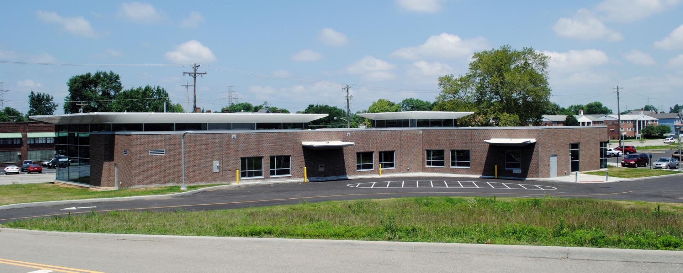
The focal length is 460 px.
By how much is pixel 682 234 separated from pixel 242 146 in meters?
29.1

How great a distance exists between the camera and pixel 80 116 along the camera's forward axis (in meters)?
34.4

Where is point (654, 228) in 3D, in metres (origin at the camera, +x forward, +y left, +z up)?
(13.07, -8.84, -2.61)

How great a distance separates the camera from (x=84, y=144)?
36.8 meters

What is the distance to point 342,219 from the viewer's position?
16156 mm

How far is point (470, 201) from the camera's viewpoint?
23.2 metres

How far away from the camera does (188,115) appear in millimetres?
34594

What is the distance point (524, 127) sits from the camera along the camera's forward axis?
38375 mm

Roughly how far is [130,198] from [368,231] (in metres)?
20.0

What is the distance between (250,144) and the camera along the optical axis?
36.1 m

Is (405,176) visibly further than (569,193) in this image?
Yes

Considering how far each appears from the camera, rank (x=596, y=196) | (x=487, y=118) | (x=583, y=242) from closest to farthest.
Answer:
(x=583, y=242)
(x=596, y=196)
(x=487, y=118)

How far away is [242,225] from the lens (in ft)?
50.1

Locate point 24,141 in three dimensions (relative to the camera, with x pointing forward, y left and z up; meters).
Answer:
(70.62, 48.48, -0.73)

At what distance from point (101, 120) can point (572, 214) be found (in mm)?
31714

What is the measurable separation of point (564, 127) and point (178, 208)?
33046 millimetres

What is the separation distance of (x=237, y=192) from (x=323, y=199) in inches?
267

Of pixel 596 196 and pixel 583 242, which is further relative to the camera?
pixel 596 196

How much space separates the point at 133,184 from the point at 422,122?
2551 cm

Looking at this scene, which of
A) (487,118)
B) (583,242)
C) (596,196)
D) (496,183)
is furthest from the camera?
(487,118)

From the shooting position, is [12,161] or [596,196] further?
[12,161]

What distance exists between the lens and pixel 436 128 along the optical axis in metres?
42.8

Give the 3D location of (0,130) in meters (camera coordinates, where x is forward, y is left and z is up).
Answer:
(68.94, 50.87, 0.82)
